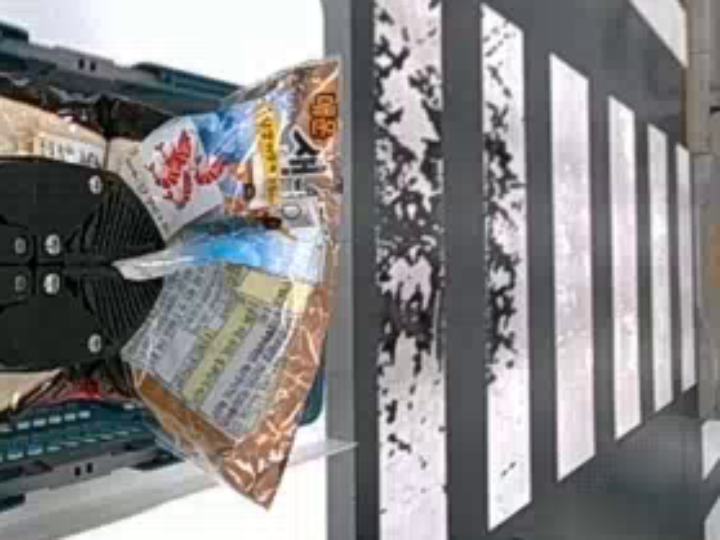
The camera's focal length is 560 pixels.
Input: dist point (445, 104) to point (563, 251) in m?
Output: Around 1.27 m, point to point.
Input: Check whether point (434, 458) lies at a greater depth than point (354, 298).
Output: Yes.
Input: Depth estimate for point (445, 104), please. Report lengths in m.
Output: It's about 2.18 m away.
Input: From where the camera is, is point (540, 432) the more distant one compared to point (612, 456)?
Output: No.
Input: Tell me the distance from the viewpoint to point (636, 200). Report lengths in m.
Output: 4.09 m.
